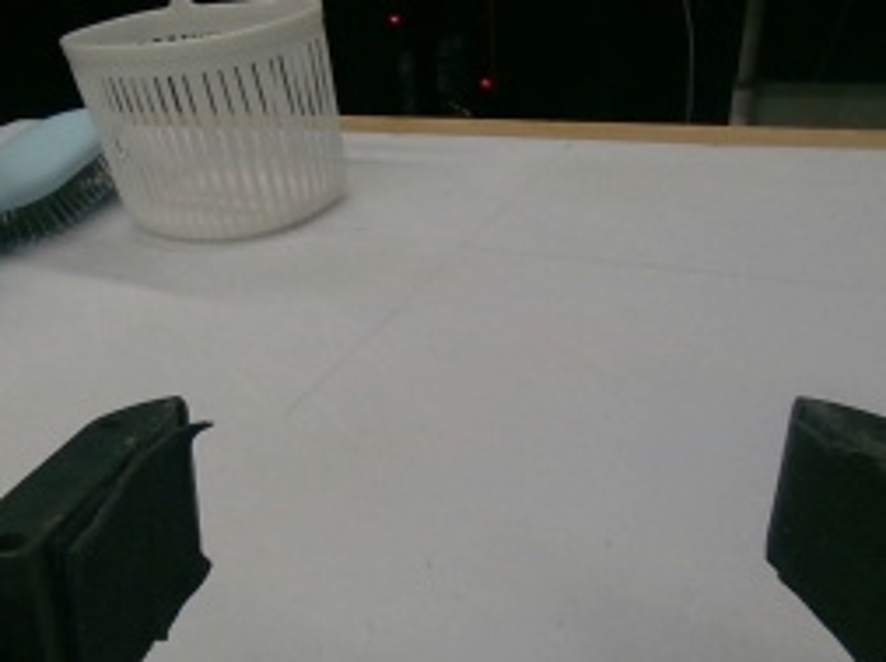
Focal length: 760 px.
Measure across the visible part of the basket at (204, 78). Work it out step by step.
True size ~ 11.3 cm
Edges: (102, 136), (334, 99)
Size in pixels = sqrt((334 - 102)**2 + (136 - 99)**2) = 235 px
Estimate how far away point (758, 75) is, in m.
1.530
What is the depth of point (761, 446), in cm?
21.4
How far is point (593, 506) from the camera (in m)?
0.203
